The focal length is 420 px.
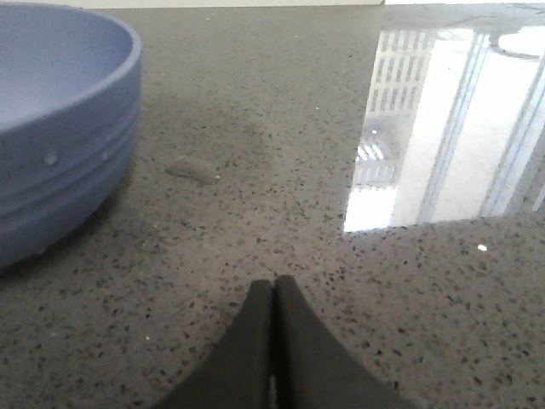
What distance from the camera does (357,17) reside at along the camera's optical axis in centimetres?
50.8

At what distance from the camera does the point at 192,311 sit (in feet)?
0.50

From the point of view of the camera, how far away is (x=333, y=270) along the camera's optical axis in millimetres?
172

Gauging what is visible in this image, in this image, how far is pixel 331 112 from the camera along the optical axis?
0.29m

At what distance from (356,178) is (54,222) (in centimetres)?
14.6

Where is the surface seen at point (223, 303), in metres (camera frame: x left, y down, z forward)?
(0.020, 0.040, 0.156)

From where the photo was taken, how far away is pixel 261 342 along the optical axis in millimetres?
81

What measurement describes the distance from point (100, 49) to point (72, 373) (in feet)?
0.53

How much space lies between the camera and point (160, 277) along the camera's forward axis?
0.543 ft

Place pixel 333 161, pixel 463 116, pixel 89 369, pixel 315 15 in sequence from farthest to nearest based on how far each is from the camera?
1. pixel 315 15
2. pixel 463 116
3. pixel 333 161
4. pixel 89 369

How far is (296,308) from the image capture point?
94mm

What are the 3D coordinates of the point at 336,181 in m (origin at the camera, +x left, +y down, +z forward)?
(-0.033, -0.007, 0.224)

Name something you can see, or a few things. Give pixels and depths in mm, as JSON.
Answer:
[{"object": "light blue ribbed bowl", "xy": [60, 127], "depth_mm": 128}]

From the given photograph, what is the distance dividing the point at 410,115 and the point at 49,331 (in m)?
0.25

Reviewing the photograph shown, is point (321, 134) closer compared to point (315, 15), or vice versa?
point (321, 134)

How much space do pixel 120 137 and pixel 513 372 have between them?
0.513ft

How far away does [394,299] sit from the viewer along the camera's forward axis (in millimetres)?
161

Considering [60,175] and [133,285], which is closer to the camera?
[60,175]
